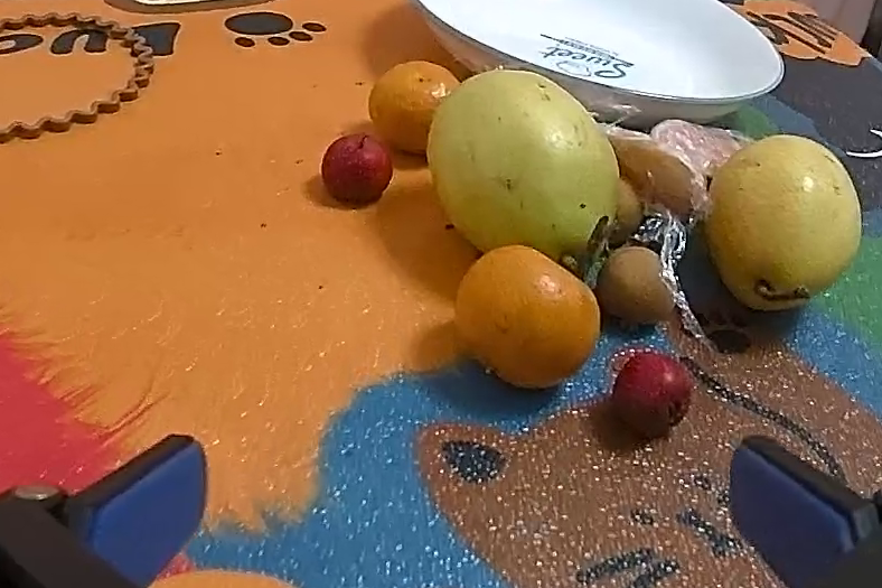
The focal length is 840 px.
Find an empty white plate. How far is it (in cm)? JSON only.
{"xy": [591, 25], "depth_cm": 48.8}
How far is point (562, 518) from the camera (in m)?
0.219
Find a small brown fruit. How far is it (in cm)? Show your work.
Location: (634, 280)
Opposite edges: (617, 247), (648, 325)
Span in pixels = √((648 - 617)² + (325 - 247)²) = 84 px
Real span ≈ 2.8 cm
Distance from the camera = focal length · real span / span in pixels = 840 · 2.8 / 84 = 28.0 cm
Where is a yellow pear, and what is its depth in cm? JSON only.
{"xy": [781, 220], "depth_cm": 27.4}
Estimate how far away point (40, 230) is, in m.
0.269
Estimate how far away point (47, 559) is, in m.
0.077
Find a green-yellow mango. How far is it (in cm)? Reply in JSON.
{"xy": [521, 161], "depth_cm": 26.4}
